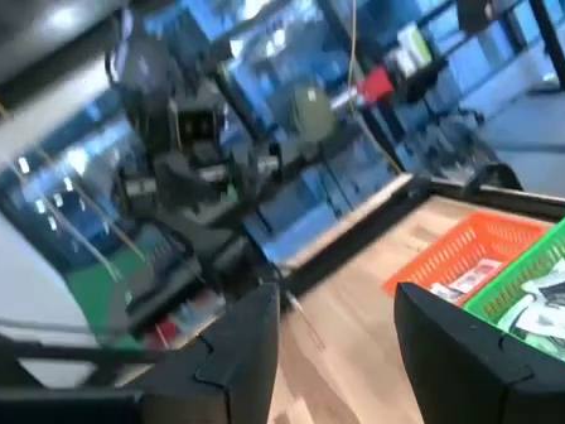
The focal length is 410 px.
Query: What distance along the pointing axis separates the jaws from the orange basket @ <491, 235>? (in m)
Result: 0.353 m
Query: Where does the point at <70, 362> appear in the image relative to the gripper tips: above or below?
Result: Below
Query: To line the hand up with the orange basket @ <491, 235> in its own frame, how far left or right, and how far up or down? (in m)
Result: Right by 0.210 m; down by 0.124 m
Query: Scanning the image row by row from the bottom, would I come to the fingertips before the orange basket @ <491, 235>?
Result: Yes
